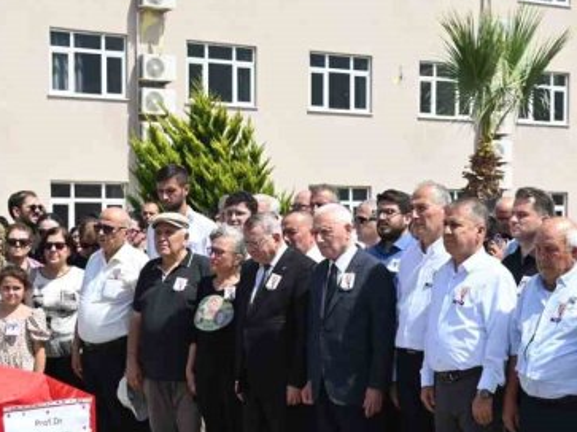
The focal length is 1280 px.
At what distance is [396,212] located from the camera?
824 centimetres

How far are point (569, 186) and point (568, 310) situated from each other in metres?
27.2

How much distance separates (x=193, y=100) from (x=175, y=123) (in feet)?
1.80

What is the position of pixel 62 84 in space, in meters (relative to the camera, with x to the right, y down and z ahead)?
(-4.62, -2.68, 26.82)

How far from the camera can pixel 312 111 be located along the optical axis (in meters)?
29.4

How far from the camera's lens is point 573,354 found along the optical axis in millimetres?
6175

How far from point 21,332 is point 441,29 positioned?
78.5 feet

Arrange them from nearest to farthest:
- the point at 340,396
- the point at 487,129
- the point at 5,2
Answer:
the point at 340,396 < the point at 487,129 < the point at 5,2

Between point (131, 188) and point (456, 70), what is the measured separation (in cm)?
885

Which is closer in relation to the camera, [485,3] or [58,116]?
[58,116]

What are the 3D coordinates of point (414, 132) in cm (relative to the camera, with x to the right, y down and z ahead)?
(303, -201, 3079)

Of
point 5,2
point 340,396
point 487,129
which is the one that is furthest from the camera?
point 5,2

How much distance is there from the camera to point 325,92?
1169 inches

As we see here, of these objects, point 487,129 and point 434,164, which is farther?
point 434,164

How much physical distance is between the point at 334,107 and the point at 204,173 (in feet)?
25.0

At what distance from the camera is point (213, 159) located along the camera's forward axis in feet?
75.1

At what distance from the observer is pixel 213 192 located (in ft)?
74.6

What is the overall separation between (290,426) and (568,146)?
26027 millimetres

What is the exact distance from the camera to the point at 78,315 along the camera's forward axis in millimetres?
8938

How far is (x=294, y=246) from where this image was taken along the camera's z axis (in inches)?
321

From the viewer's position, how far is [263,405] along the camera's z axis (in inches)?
313

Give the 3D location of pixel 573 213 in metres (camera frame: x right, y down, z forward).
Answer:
(7.46, -0.07, 33.16)

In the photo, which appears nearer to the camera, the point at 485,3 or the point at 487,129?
the point at 487,129
